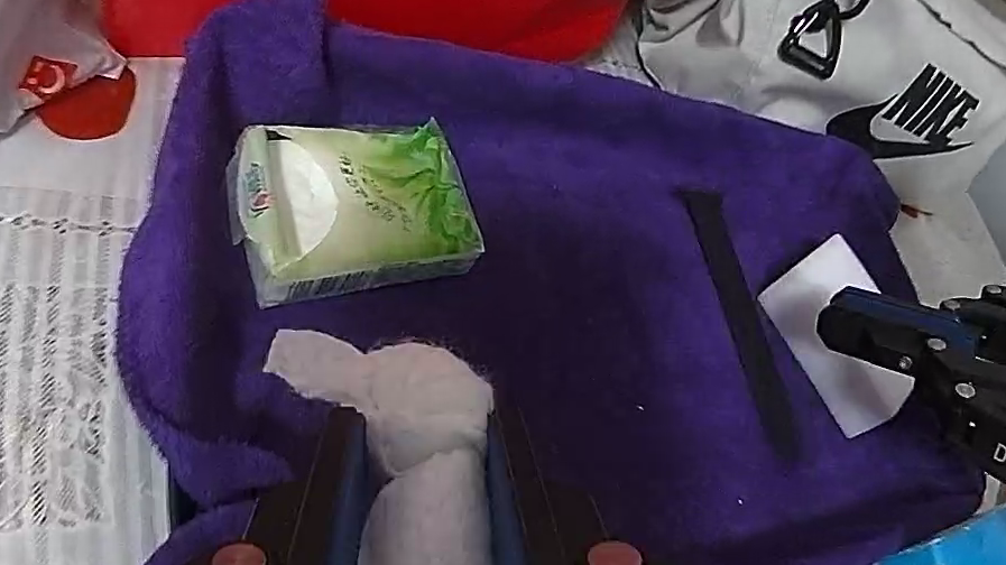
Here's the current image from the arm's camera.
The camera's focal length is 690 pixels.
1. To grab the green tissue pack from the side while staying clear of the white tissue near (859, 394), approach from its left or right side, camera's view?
left
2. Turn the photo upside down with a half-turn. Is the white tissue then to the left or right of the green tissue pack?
left
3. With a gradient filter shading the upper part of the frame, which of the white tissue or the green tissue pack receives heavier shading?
the green tissue pack
